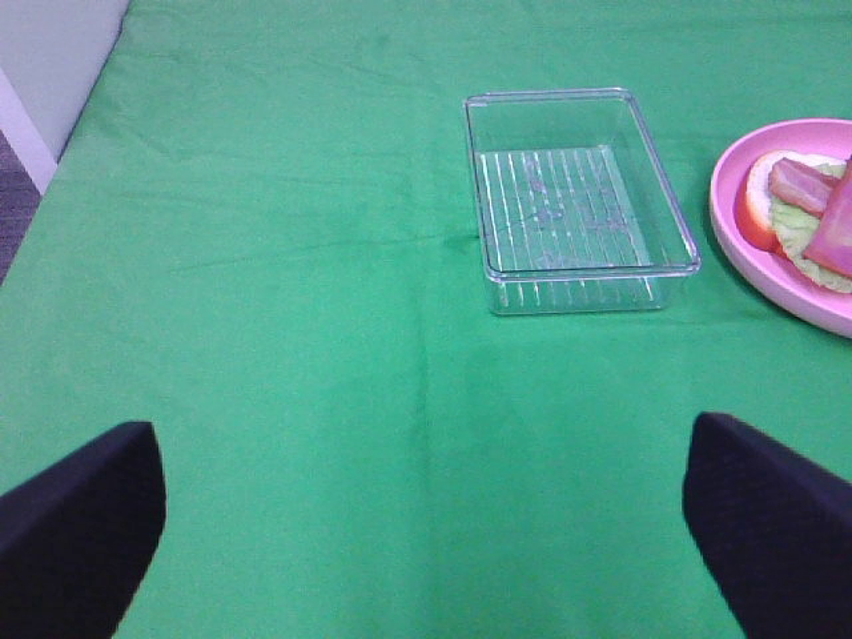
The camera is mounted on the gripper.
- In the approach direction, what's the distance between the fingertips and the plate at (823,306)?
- 0.278 metres in the pointing direction.
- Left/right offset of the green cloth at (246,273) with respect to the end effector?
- Best guess: 0.122 metres left.
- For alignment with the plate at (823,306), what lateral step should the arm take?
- Estimate: 0.253 metres right.
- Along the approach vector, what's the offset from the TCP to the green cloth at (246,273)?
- 0.346 metres or so.
